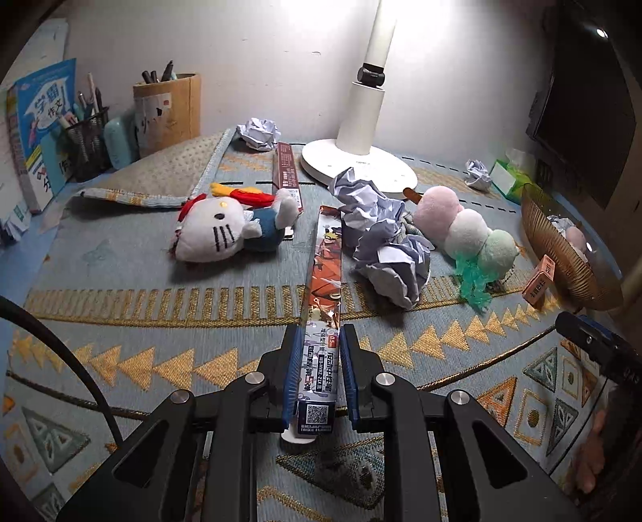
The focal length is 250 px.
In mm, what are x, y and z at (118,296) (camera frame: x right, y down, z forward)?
(-143, 21, 134)

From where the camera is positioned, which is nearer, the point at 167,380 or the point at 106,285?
the point at 167,380

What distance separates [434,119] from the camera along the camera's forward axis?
1.165 feet

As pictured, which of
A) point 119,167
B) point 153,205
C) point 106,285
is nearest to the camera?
point 106,285

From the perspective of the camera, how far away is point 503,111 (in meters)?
0.33

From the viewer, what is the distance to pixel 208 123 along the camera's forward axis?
0.30 m

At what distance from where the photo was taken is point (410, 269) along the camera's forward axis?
0.474ft

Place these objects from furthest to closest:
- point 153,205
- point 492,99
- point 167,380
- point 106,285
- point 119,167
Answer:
point 492,99
point 119,167
point 153,205
point 106,285
point 167,380

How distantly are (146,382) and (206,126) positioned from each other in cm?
34.9

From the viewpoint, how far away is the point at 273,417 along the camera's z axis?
6.3 cm

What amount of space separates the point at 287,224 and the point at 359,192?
0.196 ft

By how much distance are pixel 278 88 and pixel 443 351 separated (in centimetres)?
37.7

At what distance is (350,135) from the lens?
11.66 inches

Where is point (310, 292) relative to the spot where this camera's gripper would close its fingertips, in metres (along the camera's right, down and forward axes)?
(-0.004, -0.021, 0.007)

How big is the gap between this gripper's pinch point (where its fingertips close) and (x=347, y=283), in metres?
0.06

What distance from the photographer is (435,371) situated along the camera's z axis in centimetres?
13.9

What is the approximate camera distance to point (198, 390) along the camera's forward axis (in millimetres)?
110

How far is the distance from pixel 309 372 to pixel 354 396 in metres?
0.04

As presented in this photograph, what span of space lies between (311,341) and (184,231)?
0.348 ft

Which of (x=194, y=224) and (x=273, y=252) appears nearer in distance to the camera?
(x=194, y=224)

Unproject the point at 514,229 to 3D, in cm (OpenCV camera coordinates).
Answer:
(32.6, -6.4, 31.0)

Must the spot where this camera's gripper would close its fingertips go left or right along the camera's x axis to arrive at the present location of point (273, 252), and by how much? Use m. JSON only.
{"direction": "left", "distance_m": 0.035}

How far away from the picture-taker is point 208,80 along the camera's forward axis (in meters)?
0.25

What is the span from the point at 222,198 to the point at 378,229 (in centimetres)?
11.2

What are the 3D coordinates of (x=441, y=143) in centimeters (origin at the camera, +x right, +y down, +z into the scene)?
(24.0, -24.2, 39.4)

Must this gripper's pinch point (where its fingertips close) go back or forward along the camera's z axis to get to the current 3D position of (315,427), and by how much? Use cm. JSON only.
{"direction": "back", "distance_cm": 3.7}

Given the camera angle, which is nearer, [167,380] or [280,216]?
[167,380]
